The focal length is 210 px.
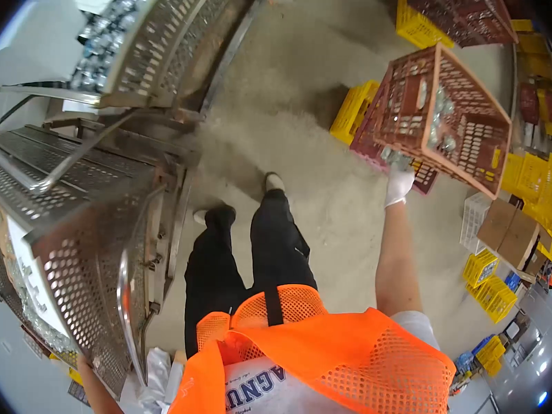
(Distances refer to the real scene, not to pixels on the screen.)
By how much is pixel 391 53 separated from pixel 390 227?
1.272 metres

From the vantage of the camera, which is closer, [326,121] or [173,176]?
[173,176]

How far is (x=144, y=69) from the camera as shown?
0.951ft

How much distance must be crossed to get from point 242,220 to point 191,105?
0.682 m

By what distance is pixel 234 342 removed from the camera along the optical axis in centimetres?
27.7

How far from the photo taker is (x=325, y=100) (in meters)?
0.993

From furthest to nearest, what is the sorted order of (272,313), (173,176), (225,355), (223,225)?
(223,225)
(173,176)
(272,313)
(225,355)

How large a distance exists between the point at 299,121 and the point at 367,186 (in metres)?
0.522

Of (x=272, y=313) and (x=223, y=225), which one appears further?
(x=223, y=225)

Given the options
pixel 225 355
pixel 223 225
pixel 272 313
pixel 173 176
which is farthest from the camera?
pixel 223 225

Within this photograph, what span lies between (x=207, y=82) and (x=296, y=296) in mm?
994

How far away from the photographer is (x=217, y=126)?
3.374 feet

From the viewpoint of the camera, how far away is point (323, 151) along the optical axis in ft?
3.542

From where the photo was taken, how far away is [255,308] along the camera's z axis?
411 millimetres

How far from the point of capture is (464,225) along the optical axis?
1306 mm

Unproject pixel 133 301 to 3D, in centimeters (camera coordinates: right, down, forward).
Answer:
(-53.9, 35.2, 60.9)

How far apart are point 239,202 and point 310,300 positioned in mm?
808

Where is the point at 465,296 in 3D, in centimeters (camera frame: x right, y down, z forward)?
(253.5, 116.1, 176.4)

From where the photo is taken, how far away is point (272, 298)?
420mm

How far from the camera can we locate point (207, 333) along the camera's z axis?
15.95 inches

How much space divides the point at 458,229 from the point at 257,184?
5.833ft

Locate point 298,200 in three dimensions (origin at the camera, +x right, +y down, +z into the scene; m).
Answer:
(0.125, -0.035, 1.185)
